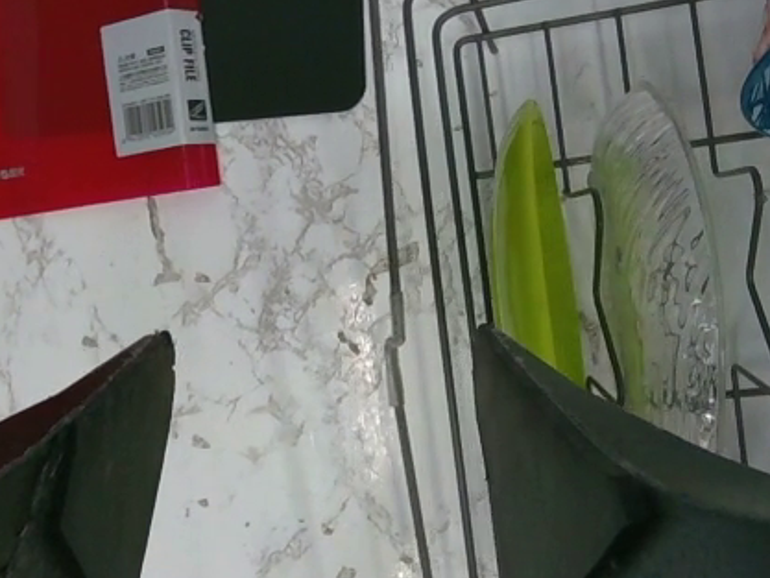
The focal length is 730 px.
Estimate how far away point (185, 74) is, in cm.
37.6
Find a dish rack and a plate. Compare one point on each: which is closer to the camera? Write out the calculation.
Dish rack: pixel (481, 37), depth ≈ 34.9 cm
Plate: pixel (658, 287), depth ≈ 23.2 cm
Comparison: 23.2 < 34.9
Closer to the camera: plate
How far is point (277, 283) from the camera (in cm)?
38.1
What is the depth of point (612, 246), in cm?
24.5
